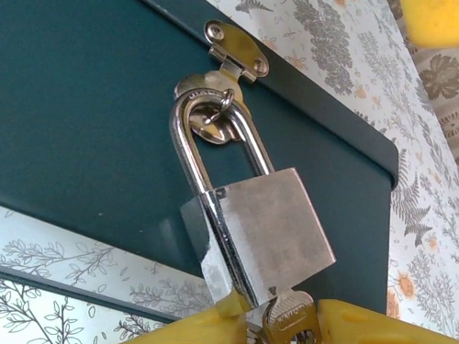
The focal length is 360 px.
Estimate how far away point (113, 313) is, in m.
0.178
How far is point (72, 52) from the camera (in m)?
0.078
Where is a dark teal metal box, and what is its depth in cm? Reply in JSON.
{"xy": [90, 43], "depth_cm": 8.1}
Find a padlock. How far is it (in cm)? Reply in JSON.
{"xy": [255, 232], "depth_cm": 7.6}
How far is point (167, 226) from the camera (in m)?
0.079
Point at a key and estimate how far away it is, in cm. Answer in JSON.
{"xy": [290, 318], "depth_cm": 8.3}
